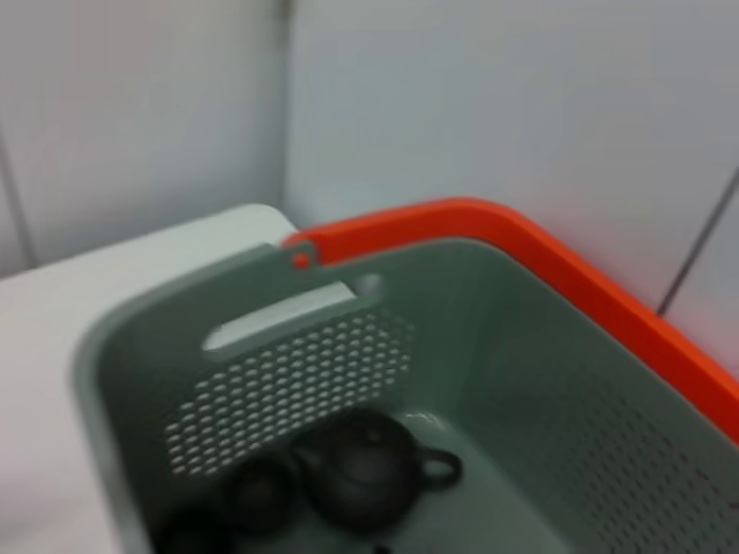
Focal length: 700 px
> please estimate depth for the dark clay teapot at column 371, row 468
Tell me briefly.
Its depth is about 41.1 centimeters.
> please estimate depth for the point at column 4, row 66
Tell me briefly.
Its depth is about 51.7 centimeters.
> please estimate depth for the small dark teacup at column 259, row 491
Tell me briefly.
Its depth is about 43.0 centimeters.
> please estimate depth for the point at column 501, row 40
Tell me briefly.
Its depth is about 41.7 centimeters.
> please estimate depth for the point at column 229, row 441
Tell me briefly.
Its depth is about 41.4 centimeters.
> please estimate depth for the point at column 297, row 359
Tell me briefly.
Its depth is about 41.0 centimeters.
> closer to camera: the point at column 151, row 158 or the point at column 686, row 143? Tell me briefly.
It looks like the point at column 686, row 143 is nearer.
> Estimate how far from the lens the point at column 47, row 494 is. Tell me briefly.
It's 46.6 centimeters away.
